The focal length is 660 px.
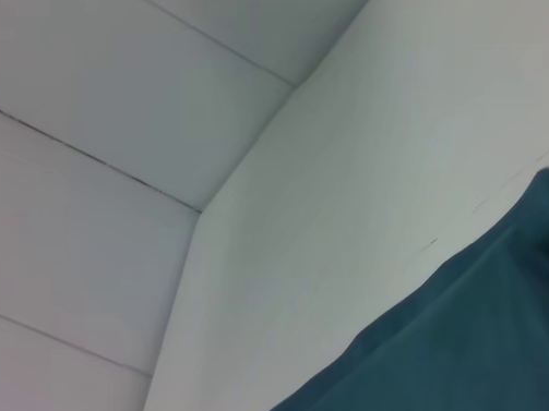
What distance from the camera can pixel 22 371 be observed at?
104.9 centimetres

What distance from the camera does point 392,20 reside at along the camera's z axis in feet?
2.82

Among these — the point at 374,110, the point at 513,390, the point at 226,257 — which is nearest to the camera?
the point at 513,390

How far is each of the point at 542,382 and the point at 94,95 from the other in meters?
1.01

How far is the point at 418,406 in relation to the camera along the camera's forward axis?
445 millimetres

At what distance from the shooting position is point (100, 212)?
1276 millimetres

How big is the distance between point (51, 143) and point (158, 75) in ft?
0.94

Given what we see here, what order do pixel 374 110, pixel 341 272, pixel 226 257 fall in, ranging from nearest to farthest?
1. pixel 341 272
2. pixel 374 110
3. pixel 226 257

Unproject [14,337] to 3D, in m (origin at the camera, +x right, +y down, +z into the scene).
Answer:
(-0.417, 0.212, 1.072)

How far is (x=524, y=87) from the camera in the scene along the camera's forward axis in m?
0.51

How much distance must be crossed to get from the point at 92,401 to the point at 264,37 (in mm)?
653

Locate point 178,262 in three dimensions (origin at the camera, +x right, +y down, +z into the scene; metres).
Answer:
(-0.190, 0.112, 1.308)

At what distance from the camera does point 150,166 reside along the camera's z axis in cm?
132.3

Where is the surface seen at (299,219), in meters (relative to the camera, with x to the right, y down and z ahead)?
(0.032, 0.018, 0.830)

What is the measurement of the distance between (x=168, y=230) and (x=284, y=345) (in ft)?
2.25

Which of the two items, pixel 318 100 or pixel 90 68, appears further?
pixel 90 68

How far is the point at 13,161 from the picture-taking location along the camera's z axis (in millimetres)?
1238

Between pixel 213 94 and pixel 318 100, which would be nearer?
pixel 318 100

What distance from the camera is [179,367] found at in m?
1.02

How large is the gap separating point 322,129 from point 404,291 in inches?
16.87

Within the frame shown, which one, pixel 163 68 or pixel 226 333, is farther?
pixel 163 68

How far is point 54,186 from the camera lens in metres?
1.25

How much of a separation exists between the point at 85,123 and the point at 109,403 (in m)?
0.52
